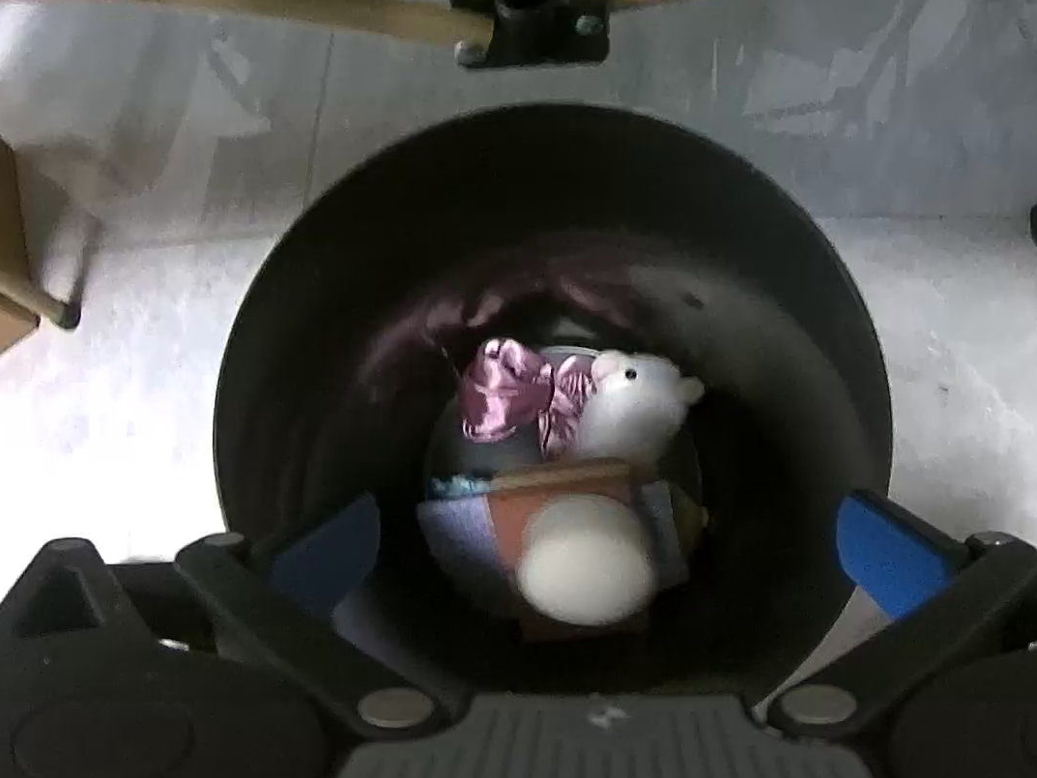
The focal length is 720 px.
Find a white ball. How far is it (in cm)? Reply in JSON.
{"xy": [585, 569], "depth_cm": 30.8}
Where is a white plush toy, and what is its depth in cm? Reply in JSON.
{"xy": [639, 404], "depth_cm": 41.5}
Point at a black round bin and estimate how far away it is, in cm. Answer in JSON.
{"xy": [446, 216], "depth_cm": 29.4}
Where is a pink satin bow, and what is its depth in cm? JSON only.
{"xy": [509, 387], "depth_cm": 43.3}
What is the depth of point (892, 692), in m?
0.061
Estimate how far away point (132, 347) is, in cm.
48.3
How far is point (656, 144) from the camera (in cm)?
25.4
